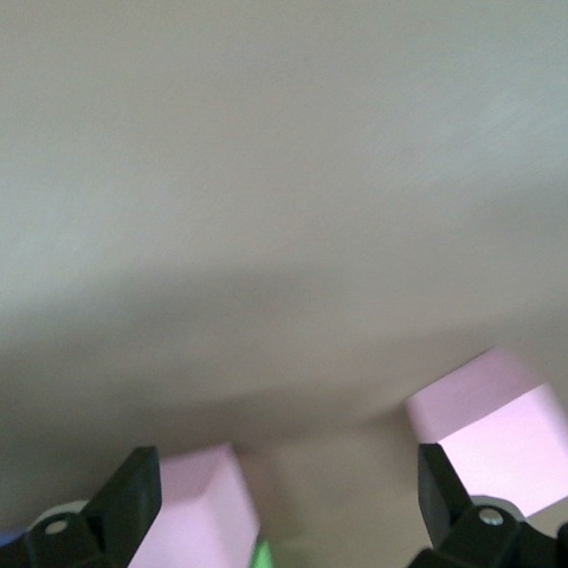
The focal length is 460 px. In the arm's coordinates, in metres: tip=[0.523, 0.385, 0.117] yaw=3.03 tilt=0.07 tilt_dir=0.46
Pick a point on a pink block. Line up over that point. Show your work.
Pink block: at (505, 434)
Going straight down, the gripper lands at: (312, 354)
Error right in the image ≈ 0.097 m
Error up in the image ≈ -0.021 m
Image right, in the arm's axes = (cos(yaw), sin(yaw)) = (cos(3.03), sin(3.03)) = (-0.994, 0.111)
Image up, in the arm's axes = (-sin(yaw), cos(yaw)) = (-0.111, -0.994)
Move = error right × image right + error up × image up = 0.097 × (-0.994, 0.111) + (-0.021) × (-0.111, -0.994) = (-0.094, 0.032) m
Target = tip + move = (0.523, 0.385) + (-0.094, 0.032) = (0.429, 0.417) m
Length of the move = √((-0.094)² + 0.032²) = 0.099 m
Lined up before moving (within 0.02 m)? 0.099 ≥ 0.02, so no
